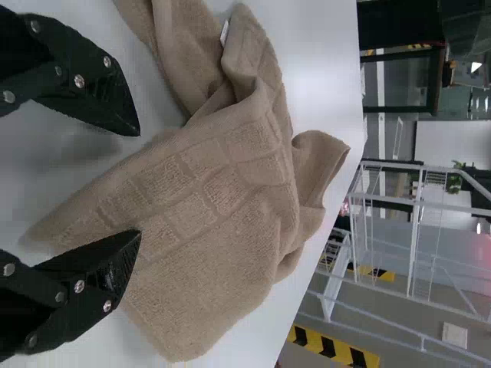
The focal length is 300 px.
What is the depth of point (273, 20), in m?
0.36
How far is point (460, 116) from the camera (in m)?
9.90
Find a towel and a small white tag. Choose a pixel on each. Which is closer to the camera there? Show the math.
Towel: pixel (222, 193), depth ≈ 23.2 cm
Small white tag: pixel (225, 26), depth ≈ 26.7 cm
Depths: 23.2 < 26.7
Closer: towel
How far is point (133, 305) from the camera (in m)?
0.21
